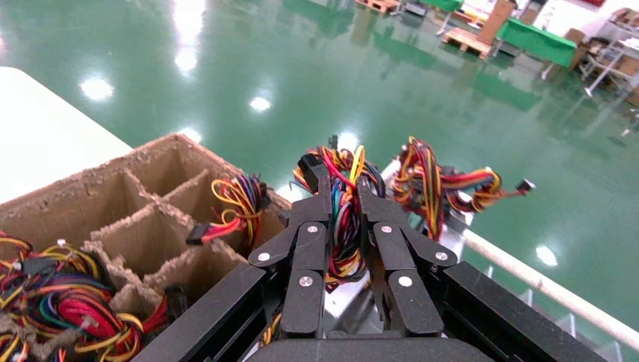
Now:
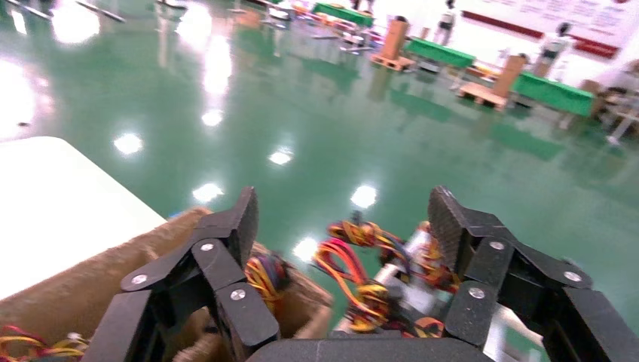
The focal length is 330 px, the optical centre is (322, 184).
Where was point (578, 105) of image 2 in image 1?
[560, 55]
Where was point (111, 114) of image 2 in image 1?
[74, 50]
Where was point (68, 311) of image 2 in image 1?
[51, 228]
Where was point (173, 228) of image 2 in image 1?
[150, 153]
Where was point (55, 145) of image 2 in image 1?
[13, 76]
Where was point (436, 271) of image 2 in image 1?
[405, 193]
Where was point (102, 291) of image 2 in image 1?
[82, 210]
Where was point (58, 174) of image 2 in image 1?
[22, 106]
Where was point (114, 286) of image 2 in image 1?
[94, 208]
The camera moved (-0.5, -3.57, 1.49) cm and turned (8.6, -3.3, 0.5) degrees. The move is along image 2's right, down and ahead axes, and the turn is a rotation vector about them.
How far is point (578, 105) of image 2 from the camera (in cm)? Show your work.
Same point in image 1: (560, 55)
Lens distortion: small
Without the rotation = (560, 55) rotated by (-8.6, 3.3, -0.5) degrees = (577, 103)
Disparity in y = 103 - 105 = -2 px, too small to triangulate
Depth: about 408.1 cm
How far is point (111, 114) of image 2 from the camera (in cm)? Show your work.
Same point in image 1: (74, 50)
Lens distortion: small
Without the rotation = (74, 50) rotated by (-8.6, 3.3, -0.5) degrees = (112, 111)
Disparity in y = 111 - 114 = -3 px, too small to triangulate
Depth: about 255.3 cm
